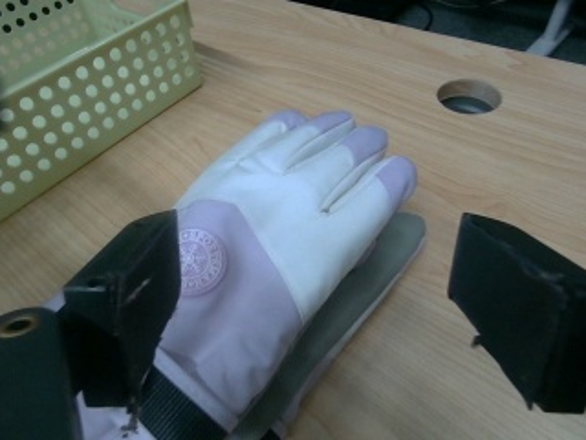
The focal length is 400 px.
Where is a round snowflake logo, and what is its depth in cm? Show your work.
Location: (202, 252)
Opposite edges: (202, 230), (202, 292)
Apparent span = 292 - 230 = 62 px
Actual span ≈ 2.6 cm
Depth = focal length · actual span / apparent span = 400 · 2.6 / 62 = 16.8 cm
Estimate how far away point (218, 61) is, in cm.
41.1
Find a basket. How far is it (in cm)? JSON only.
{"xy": [92, 63], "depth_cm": 29.4}
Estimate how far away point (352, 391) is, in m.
0.20
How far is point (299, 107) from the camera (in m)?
0.35
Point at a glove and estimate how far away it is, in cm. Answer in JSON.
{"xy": [286, 209], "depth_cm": 17.8}
